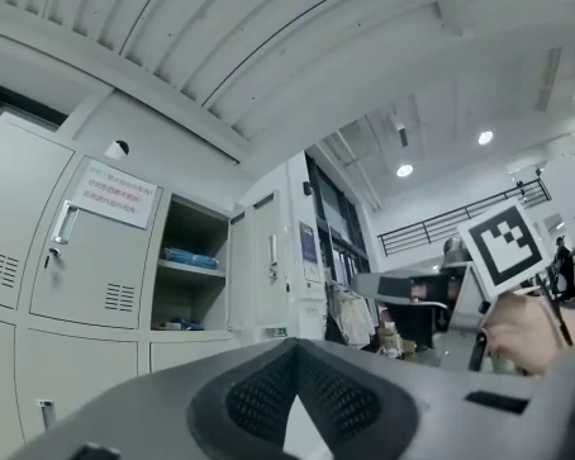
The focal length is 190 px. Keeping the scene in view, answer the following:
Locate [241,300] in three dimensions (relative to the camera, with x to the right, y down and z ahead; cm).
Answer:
(-14.6, 22.1, 56.8)

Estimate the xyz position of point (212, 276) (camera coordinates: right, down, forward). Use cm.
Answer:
(-28.2, 17.2, 67.7)

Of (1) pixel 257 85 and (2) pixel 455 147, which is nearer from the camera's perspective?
(1) pixel 257 85

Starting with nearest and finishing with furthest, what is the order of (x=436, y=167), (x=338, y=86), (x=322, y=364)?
(x=322, y=364) → (x=338, y=86) → (x=436, y=167)

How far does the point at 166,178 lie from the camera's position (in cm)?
106.4

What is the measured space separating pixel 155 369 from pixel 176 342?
0.090 metres

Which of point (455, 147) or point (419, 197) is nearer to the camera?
point (455, 147)

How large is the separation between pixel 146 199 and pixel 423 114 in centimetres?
540.0

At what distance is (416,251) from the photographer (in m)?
5.241

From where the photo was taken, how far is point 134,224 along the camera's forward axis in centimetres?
45.3

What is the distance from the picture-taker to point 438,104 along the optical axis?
3249 millimetres

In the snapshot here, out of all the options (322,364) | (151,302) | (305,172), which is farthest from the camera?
(305,172)

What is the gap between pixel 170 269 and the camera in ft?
1.848

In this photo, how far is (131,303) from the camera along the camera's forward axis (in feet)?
1.245

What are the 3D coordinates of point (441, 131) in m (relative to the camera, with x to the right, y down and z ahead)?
(3.872, -2.610, 3.831)

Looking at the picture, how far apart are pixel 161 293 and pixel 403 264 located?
631.9cm

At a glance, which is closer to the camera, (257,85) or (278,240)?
(278,240)

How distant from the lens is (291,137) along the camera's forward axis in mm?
1384

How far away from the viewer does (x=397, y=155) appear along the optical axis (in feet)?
15.490

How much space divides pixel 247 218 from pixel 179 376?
637 millimetres

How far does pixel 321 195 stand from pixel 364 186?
271.6 cm

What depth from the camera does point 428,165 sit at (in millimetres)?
4861

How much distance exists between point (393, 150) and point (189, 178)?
5.162 meters
